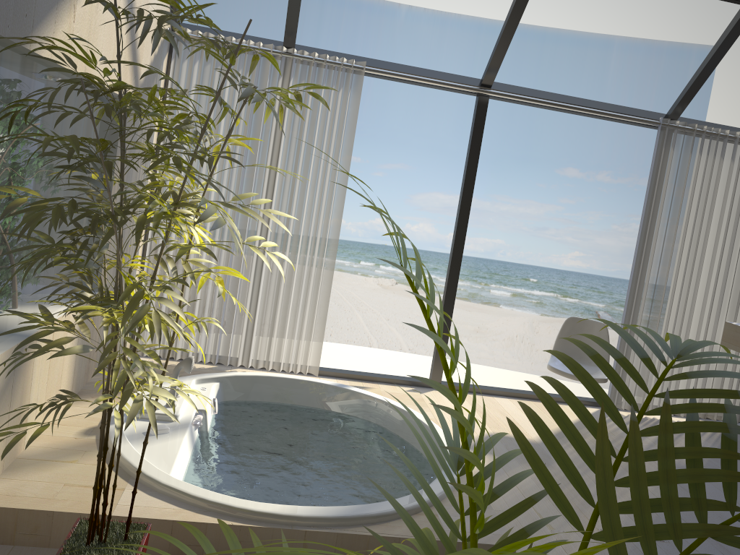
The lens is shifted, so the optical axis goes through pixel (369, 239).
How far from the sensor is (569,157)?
47.5 feet

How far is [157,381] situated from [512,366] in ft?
45.9

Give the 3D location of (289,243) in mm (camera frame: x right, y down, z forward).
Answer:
(-524, 31, 4158)

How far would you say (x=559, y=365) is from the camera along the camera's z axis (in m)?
4.07

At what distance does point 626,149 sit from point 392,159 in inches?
206

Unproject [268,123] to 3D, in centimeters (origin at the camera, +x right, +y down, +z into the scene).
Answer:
(-64, -73, 405)

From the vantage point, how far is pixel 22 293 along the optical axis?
231 centimetres

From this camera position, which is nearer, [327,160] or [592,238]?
[327,160]

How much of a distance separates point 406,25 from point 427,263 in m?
5.41

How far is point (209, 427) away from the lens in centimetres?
316

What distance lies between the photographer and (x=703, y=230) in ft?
14.9

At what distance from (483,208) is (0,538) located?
13.3 metres

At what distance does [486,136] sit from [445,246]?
268cm

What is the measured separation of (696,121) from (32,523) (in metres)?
4.61

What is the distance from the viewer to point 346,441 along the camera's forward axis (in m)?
3.25

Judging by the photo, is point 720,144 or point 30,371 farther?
point 720,144

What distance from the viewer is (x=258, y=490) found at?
8.57 ft

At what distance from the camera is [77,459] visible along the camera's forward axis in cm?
241

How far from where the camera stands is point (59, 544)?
2067 mm

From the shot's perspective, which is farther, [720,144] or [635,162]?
[635,162]

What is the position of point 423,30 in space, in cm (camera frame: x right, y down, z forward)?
(121, -470, 1442)

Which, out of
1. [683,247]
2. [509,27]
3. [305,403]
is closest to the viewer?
[305,403]

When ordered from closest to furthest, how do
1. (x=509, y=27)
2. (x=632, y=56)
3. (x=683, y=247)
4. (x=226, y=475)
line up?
(x=226, y=475)
(x=509, y=27)
(x=683, y=247)
(x=632, y=56)
